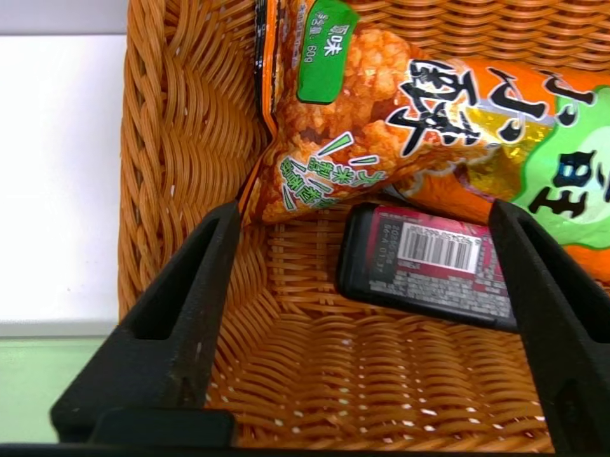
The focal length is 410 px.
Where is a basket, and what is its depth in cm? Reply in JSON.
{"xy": [345, 375], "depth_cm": 16.8}
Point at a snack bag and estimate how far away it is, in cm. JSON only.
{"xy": [370, 141], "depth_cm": 14.9}
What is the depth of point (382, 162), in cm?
15.3
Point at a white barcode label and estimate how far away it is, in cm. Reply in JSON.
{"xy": [433, 246], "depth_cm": 19.5}
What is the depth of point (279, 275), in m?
0.213
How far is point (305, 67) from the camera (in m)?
0.149
